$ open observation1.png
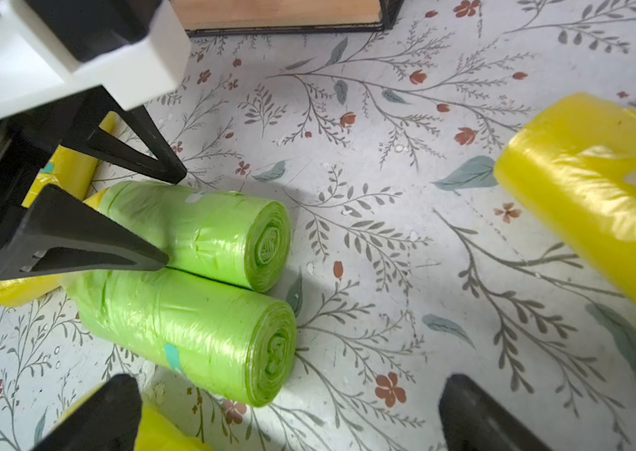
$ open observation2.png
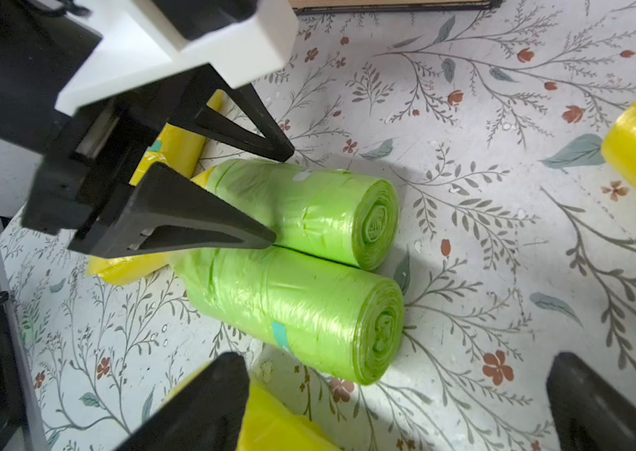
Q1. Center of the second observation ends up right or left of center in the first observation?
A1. left

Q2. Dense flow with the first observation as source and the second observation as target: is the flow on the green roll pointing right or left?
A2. right

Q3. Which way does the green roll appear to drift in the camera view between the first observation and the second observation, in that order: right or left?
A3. right

